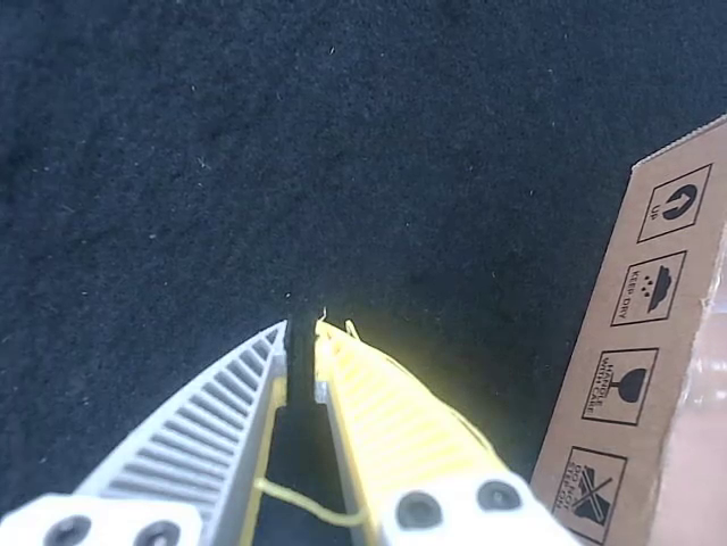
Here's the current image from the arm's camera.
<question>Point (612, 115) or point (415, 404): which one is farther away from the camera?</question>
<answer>Point (612, 115)</answer>
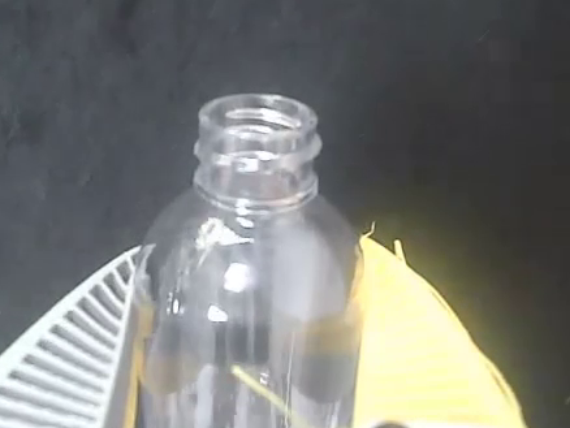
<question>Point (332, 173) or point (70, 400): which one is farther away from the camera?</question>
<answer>Point (332, 173)</answer>
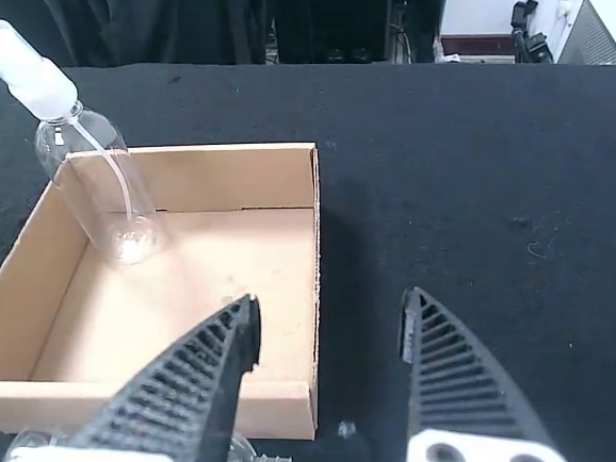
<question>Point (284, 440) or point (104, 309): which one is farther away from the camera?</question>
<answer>Point (104, 309)</answer>
